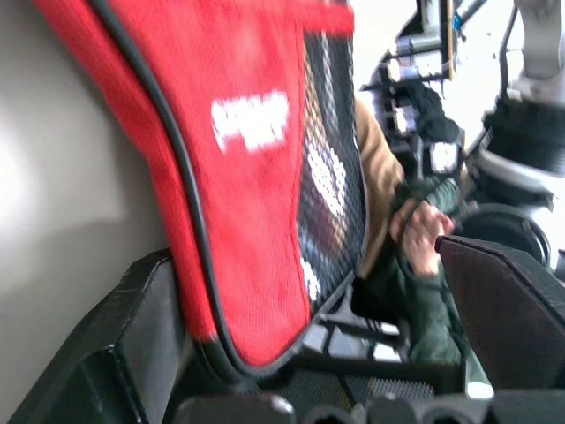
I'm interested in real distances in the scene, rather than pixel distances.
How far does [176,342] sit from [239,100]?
6.6cm

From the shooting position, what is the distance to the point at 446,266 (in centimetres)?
10.2

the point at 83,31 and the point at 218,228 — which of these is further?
the point at 218,228

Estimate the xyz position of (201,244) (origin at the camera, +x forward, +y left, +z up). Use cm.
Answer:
(8.3, 1.9, -0.7)

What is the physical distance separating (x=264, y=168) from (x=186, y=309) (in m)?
0.05

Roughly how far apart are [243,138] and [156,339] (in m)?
0.06

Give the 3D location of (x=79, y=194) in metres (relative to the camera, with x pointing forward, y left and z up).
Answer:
(0.085, 0.050, 0.005)

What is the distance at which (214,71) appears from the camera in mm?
89

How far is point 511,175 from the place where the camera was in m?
0.22

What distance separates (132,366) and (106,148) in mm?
52

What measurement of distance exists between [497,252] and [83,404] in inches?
3.47

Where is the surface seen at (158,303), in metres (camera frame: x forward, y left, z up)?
(0.074, 0.026, -0.019)

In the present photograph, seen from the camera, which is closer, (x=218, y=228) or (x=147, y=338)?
(x=147, y=338)

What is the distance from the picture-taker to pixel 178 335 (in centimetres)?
8.0

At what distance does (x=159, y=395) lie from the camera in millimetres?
72

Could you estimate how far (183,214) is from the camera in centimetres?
8.1

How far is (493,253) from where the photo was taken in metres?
0.08

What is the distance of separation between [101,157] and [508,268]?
3.83 inches

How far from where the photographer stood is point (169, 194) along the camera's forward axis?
8.0 centimetres

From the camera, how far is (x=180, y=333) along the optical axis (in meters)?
0.08
